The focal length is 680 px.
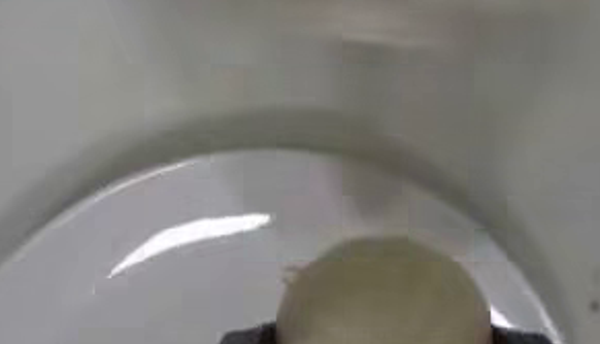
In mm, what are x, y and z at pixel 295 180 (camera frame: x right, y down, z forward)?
(-1, 4, 321)

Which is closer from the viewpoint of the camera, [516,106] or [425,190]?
[425,190]

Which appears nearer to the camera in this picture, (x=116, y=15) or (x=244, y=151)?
(x=244, y=151)

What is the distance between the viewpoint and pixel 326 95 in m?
0.35

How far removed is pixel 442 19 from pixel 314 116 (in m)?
0.09

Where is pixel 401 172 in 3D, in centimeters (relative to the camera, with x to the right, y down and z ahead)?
(5.4, 0.0, 35.5)

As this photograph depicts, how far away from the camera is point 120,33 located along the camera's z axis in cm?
34.6

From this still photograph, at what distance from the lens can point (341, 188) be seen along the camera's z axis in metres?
0.32

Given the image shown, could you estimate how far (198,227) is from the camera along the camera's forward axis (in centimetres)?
32.2

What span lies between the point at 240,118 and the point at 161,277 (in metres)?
0.09

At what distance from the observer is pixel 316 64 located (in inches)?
13.95

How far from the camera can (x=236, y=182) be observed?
319mm

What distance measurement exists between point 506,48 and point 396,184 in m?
0.11

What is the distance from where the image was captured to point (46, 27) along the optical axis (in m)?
0.34

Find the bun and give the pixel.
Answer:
(380,316)

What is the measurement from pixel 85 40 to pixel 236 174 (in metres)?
0.10

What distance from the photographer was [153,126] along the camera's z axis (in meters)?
0.34

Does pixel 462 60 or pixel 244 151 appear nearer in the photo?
pixel 244 151
